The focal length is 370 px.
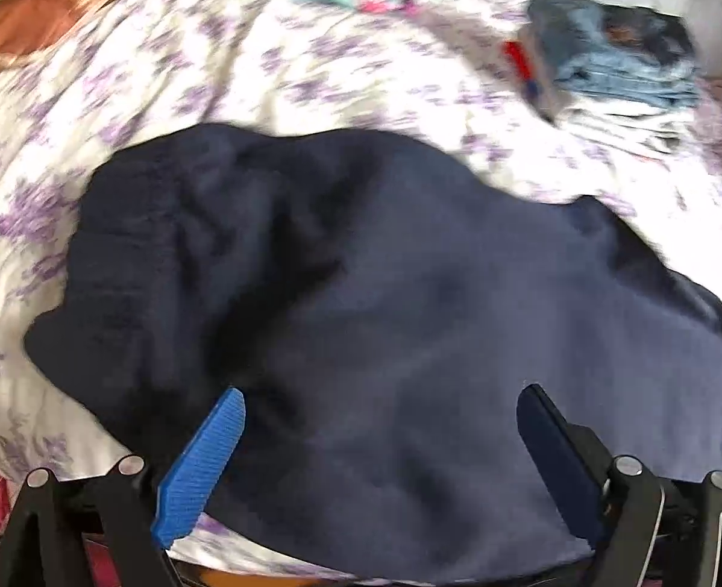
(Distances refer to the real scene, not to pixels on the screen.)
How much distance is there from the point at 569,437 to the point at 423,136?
234 mm

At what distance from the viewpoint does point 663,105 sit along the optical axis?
298 mm

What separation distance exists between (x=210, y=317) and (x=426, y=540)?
0.394 feet

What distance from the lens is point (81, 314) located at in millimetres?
109

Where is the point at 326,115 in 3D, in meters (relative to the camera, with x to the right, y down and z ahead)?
(-0.026, -0.131, 0.250)

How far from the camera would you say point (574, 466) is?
0.069 meters

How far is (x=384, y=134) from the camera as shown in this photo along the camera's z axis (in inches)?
6.46

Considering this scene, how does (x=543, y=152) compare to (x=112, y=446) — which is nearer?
(x=112, y=446)

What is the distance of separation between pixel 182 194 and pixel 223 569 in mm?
174

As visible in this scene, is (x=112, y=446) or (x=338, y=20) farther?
(x=338, y=20)

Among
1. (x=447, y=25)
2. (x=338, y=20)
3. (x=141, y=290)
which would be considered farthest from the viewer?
(x=447, y=25)

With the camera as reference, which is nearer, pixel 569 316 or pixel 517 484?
pixel 517 484

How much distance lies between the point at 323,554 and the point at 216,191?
0.459ft

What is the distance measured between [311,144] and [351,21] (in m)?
0.325

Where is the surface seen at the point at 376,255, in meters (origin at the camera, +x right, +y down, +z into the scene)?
(0.006, -0.014, 0.141)

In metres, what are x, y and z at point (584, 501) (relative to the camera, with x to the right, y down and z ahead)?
(0.049, 0.047, 0.062)

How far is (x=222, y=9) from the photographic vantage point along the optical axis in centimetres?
32.7

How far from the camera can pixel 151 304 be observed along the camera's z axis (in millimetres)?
124

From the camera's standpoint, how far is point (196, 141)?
137 millimetres

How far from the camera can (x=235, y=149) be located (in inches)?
5.66

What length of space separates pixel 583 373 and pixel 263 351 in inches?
6.76

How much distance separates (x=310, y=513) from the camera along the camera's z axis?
112mm

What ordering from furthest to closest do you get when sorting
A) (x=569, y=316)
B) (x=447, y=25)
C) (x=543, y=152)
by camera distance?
(x=447, y=25) → (x=543, y=152) → (x=569, y=316)
